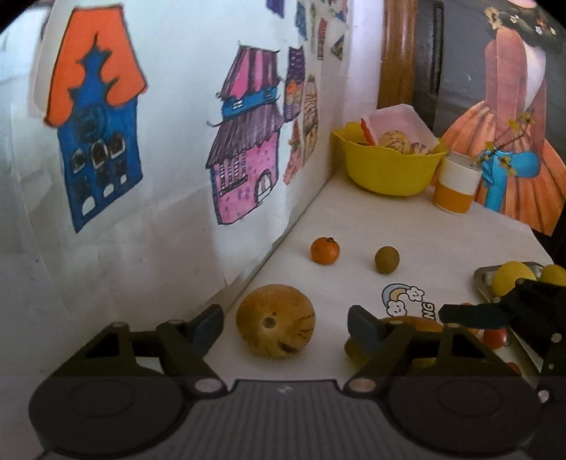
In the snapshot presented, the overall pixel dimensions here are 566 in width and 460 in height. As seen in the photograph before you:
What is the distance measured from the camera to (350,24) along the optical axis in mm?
376

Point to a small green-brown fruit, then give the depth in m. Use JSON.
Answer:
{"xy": [386, 260], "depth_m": 0.249}

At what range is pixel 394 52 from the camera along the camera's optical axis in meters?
0.399

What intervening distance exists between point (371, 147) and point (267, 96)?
0.260m

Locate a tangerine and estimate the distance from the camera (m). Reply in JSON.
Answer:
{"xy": [324, 250], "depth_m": 0.256}

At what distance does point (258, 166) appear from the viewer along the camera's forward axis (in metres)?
0.172

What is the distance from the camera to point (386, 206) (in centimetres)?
39.8

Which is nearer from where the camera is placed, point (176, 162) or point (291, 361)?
point (176, 162)

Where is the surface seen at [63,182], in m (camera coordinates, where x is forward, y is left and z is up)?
(0.062, 0.073, 0.021)

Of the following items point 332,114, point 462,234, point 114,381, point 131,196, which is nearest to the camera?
point 114,381

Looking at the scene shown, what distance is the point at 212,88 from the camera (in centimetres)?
10.8

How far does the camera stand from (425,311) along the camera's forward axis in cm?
21.3

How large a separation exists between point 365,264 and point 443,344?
198 mm

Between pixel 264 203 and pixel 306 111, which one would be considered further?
pixel 306 111

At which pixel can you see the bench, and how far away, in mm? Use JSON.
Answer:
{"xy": [442, 241], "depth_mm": 324}

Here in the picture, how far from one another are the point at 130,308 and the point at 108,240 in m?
0.033

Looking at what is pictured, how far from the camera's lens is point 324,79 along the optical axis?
1.007 ft

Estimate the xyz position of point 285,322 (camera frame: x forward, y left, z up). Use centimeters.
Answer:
(15.4, 0.0, -4.6)

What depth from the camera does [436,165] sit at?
0.389m

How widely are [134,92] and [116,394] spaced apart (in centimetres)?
9.9

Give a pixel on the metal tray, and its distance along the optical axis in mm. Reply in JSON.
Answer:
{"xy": [486, 283], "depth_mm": 232}

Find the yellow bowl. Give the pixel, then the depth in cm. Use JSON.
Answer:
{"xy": [389, 166], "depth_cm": 37.1}
